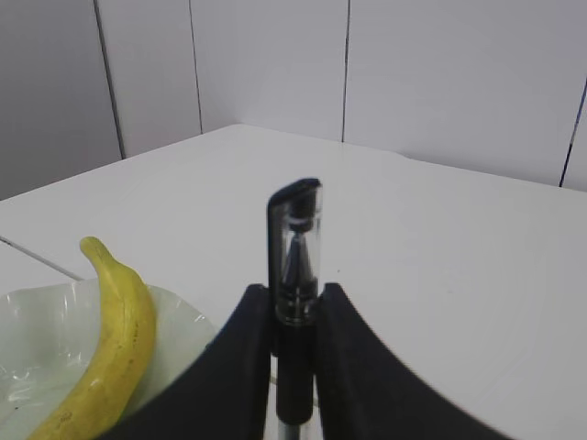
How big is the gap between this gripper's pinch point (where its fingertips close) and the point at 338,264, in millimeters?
400

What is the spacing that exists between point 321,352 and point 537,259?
497mm

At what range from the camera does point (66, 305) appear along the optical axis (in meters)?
0.381

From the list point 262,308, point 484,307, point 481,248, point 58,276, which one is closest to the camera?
point 262,308

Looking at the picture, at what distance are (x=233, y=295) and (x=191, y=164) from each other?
411mm

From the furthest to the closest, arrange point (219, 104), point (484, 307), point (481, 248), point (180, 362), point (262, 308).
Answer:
point (219, 104) > point (481, 248) > point (484, 307) > point (180, 362) > point (262, 308)

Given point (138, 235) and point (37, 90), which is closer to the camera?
point (138, 235)

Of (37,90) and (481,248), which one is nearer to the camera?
(481,248)

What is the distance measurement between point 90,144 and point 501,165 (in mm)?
1117

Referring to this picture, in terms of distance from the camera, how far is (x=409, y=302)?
1.471 feet

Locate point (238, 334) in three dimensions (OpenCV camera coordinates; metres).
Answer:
(-0.011, 0.026, 0.090)

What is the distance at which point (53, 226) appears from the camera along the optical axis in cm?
60.4

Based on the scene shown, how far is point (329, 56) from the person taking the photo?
875 mm

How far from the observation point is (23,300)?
1.213 feet

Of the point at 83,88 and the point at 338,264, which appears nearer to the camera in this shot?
the point at 338,264

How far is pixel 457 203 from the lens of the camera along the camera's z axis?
2.173 ft

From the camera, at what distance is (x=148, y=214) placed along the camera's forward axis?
2.080 ft

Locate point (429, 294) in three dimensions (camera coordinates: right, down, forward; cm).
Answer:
(13.7, 9.5, 46.1)

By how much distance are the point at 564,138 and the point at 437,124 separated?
0.196m

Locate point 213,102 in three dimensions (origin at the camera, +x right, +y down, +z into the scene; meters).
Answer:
(-0.200, -0.245, 1.106)

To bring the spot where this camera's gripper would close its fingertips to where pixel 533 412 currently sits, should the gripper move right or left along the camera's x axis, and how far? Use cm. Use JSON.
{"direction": "right", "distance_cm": 17.3}

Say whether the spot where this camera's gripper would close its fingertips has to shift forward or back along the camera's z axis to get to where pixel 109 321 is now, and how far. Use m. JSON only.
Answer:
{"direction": "forward", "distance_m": 0.227}

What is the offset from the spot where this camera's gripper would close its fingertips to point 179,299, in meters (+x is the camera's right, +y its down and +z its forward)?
(-0.094, 0.055, 0.253)

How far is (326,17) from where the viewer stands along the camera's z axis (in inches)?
33.44

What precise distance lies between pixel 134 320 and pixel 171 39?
3.041 feet

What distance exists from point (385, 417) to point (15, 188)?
1.389 metres

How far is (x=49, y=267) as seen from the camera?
1.694 ft
